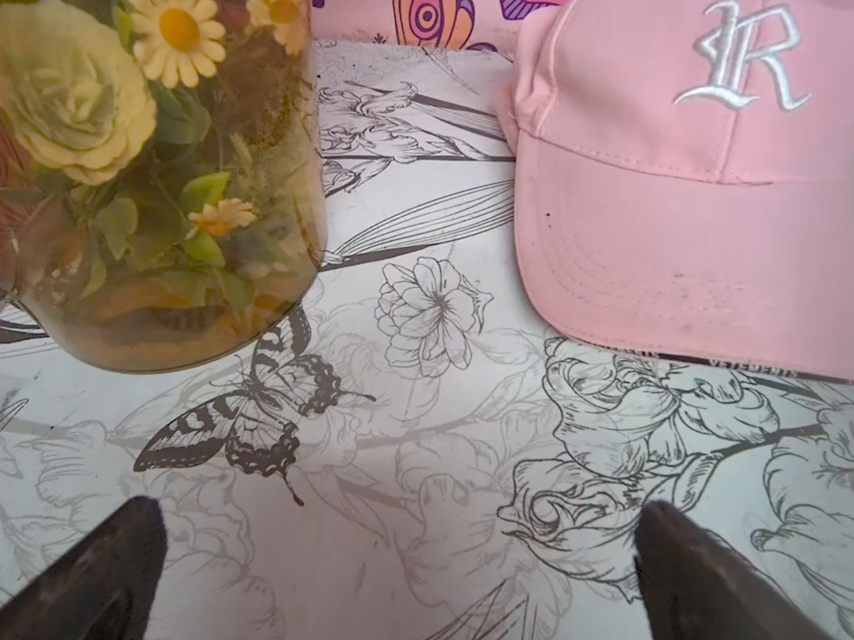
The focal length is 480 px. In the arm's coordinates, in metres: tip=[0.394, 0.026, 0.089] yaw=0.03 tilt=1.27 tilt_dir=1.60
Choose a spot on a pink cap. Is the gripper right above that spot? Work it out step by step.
Pink cap: at (714, 76)
Going straight down, the gripper lands at: (401, 621)
Offset right in the image ≈ 0.127 m
Offset up in the image ≈ 0.153 m
Image right, in the arm's axes = (cos(yaw), sin(yaw)) = (cos(0.03), sin(0.03)) = (1.000, 0.030)
Image up, in the arm's axes = (-sin(yaw), cos(yaw)) = (-0.030, 1.000)
Move = offset right * image right + offset up * image up = 0.127 * (1.000, 0.030) + 0.153 * (-0.030, 1.000) = (0.122, 0.157) m
Target = tip + move = (0.394, 0.026) + (0.122, 0.157) = (0.516, 0.183) m
Length of the move = sqrt(0.122^2 + 0.157^2) = 0.199 m
Lined up (within 0.02 m)? 0.199 >= 0.02, so no
